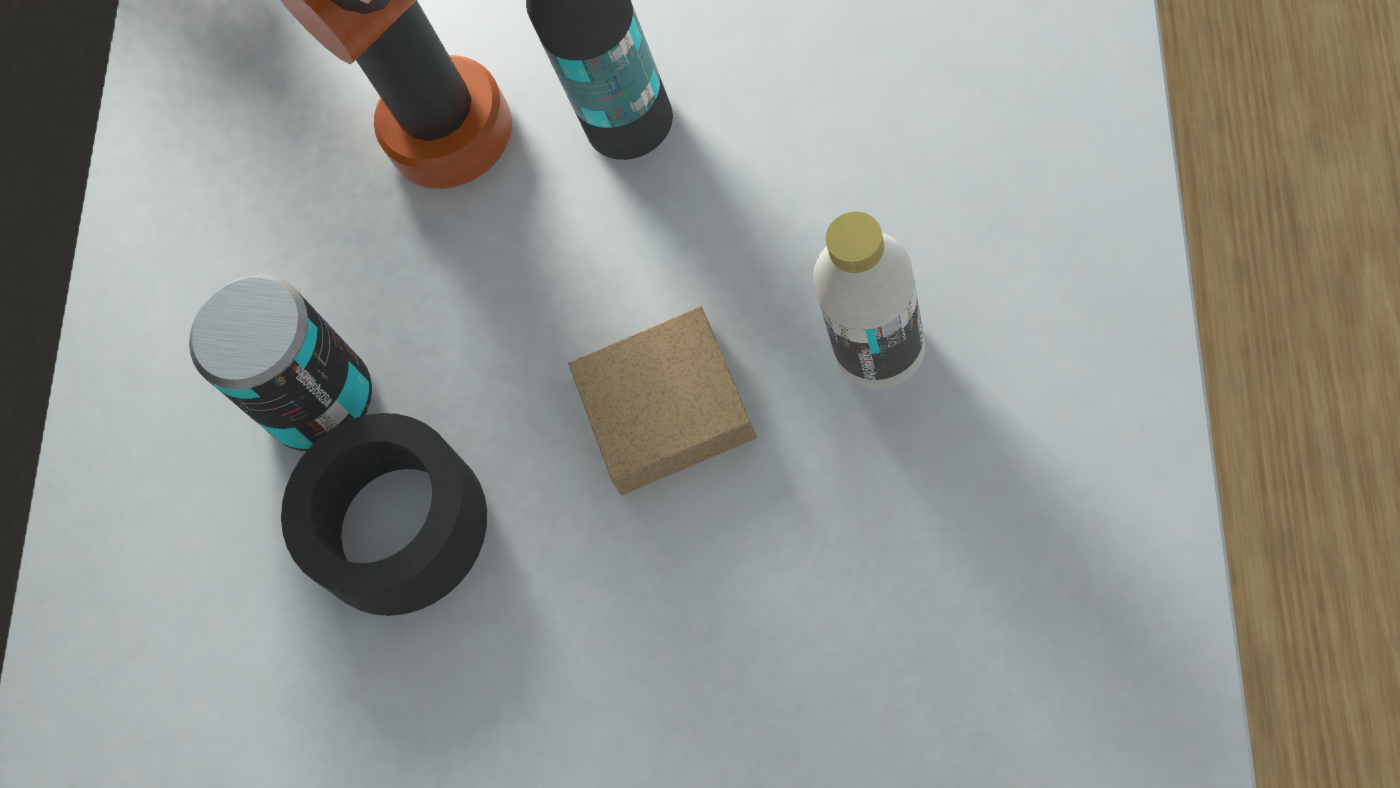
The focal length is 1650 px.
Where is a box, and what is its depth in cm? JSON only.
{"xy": [661, 401], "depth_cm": 99.0}
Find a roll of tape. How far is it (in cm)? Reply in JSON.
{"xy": [346, 476], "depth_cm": 101.3}
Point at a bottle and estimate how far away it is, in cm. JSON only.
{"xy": [869, 303], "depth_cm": 89.7}
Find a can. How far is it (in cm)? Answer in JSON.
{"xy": [278, 360], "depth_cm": 95.4}
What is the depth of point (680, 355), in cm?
99.9
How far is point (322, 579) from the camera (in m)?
0.963
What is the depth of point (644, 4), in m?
1.139
